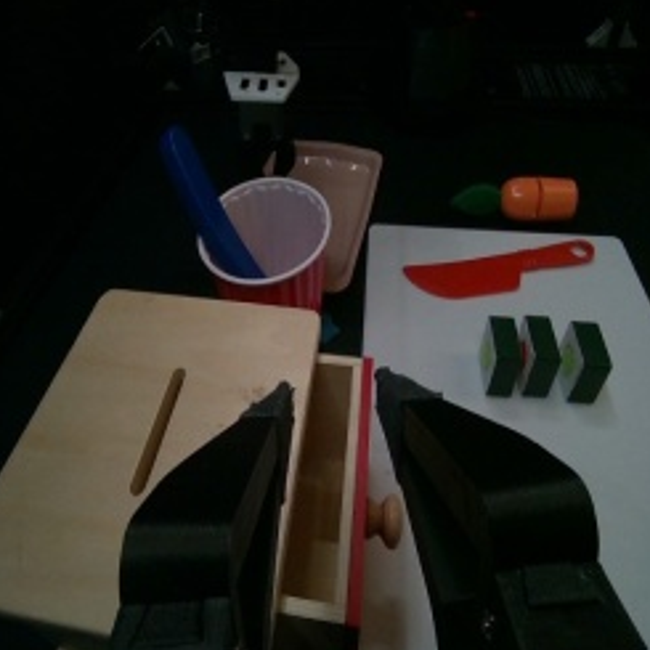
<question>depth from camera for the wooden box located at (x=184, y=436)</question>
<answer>~21 centimetres</answer>
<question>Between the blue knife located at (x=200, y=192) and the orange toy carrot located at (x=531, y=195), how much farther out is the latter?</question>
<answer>~15 centimetres</answer>
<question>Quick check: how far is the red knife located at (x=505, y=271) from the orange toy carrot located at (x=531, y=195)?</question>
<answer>~8 centimetres</answer>
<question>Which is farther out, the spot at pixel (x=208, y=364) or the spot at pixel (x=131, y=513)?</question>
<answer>the spot at pixel (x=208, y=364)</answer>
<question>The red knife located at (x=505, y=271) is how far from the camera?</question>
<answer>~41 centimetres</answer>
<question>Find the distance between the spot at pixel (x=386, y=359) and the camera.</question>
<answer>~36 centimetres</answer>
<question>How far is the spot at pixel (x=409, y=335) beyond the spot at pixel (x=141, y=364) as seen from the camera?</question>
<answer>~14 centimetres</answer>
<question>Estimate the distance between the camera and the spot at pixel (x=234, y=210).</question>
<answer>~33 centimetres</answer>
